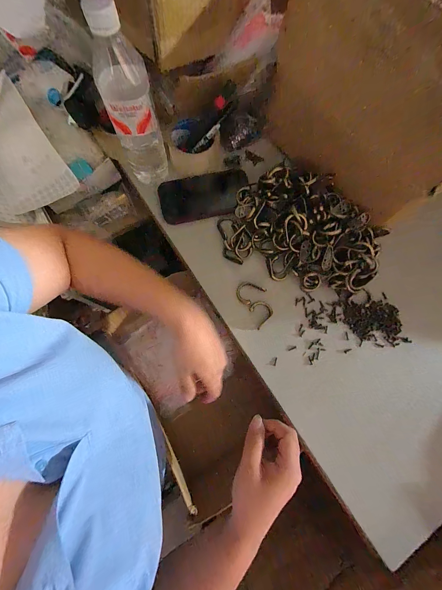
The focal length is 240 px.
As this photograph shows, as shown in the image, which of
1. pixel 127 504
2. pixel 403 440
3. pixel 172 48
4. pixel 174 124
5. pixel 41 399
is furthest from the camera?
pixel 174 124

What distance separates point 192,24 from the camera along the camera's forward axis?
0.981 feet

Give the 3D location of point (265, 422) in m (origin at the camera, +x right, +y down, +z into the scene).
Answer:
(0.055, 0.157, 0.299)

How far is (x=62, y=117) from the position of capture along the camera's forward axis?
1.429ft

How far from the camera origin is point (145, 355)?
1.626 feet

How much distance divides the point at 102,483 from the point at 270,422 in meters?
0.185

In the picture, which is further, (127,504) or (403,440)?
(403,440)

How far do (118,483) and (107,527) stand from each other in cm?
3.2

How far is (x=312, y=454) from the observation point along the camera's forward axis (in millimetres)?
334

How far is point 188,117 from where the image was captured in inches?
16.21

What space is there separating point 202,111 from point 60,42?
0.272 metres

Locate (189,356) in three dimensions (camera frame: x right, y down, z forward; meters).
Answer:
(-0.039, 0.076, 0.299)

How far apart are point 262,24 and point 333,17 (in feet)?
0.303

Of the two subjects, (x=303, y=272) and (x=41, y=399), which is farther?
(x=303, y=272)

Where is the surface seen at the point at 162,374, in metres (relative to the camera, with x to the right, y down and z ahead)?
(-0.118, 0.159, 0.489)

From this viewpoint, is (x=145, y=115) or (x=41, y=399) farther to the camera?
(x=145, y=115)

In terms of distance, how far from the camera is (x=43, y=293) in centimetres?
31.5

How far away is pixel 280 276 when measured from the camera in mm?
404

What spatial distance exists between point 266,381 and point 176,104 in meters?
0.453

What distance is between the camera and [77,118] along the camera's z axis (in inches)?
17.11

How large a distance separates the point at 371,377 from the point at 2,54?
80.9cm

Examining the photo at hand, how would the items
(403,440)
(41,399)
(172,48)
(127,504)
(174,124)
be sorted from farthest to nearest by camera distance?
(174,124) > (403,440) > (172,48) > (127,504) > (41,399)

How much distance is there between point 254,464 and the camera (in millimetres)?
271
